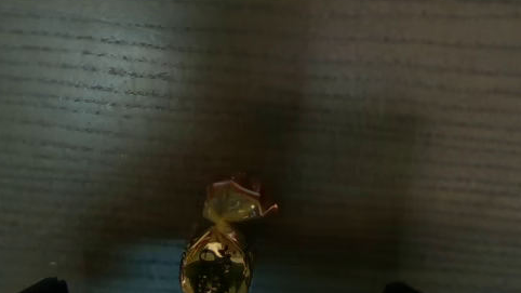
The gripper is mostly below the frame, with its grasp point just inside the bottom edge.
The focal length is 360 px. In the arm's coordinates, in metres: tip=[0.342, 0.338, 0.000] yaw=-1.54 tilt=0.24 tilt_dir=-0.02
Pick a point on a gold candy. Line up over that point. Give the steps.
Gold candy: at (216, 262)
Where the gripper would land: (229, 281)
Gap right in the image ≈ -0.004 m
Gap up in the image ≈ 0.007 m
Image right, in the arm's axes = (cos(yaw), sin(yaw)) = (cos(-1.54), sin(-1.54)) = (0.031, -1.000)
Image up, in the arm's axes = (-sin(yaw), cos(yaw)) = (1.000, 0.031)
Move = gap right · image right + gap up · image up = -0.004 · (0.031, -1.000) + 0.007 · (1.000, 0.031) = (0.007, 0.004) m
Goal = tip + move = (0.342, 0.338) + (0.007, 0.004) = (0.349, 0.342) m
Length of the move = √(0.007² + 0.004²) = 0.008 m
Lined up before moving (within 0.02 m)? 0.008 < 0.02, so yes
